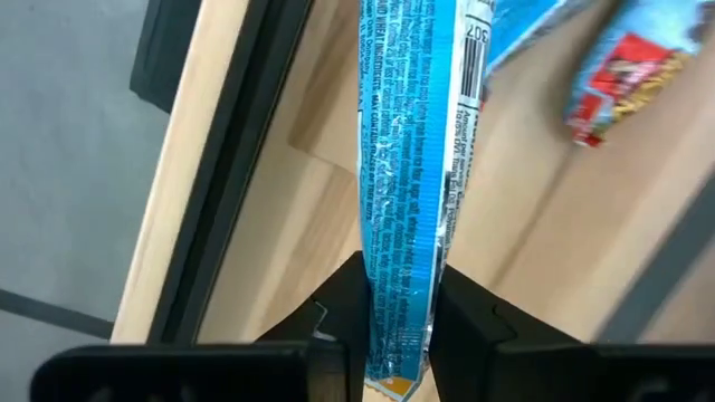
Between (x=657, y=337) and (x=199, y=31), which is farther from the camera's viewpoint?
(x=657, y=337)

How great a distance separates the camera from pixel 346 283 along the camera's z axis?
82 mm

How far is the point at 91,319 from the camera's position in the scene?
1.146 metres

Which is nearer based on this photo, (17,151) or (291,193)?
(291,193)

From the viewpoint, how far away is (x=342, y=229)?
17.8cm

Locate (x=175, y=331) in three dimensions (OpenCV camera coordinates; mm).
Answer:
(-92, 63, 180)

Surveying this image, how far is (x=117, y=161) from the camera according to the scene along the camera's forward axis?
100.5cm

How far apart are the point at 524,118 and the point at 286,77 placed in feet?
0.358

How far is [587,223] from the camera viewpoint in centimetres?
18.3

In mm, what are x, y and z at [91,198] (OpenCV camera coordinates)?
(-775, -19, 1031)

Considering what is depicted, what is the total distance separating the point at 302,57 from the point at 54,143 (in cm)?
115.8

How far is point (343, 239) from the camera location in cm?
18.0

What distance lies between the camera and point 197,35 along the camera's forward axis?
14.4cm

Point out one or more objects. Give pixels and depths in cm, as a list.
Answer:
- light blue granola bar (412, 156): 7.7 cm

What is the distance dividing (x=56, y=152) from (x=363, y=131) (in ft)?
4.056

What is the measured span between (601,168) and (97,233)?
1270 millimetres

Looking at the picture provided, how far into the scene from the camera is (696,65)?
0.536 ft

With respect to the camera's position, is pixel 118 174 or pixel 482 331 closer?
pixel 482 331
